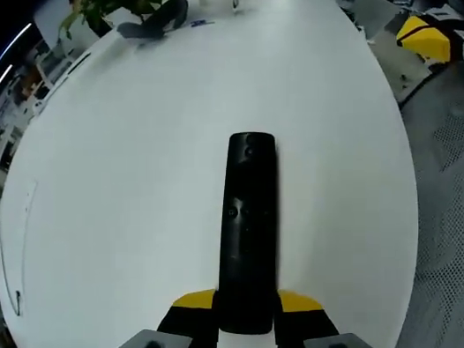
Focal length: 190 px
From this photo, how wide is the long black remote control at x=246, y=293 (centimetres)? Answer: 3.6 centimetres.
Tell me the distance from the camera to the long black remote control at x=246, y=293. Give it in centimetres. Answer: 10.5 centimetres.
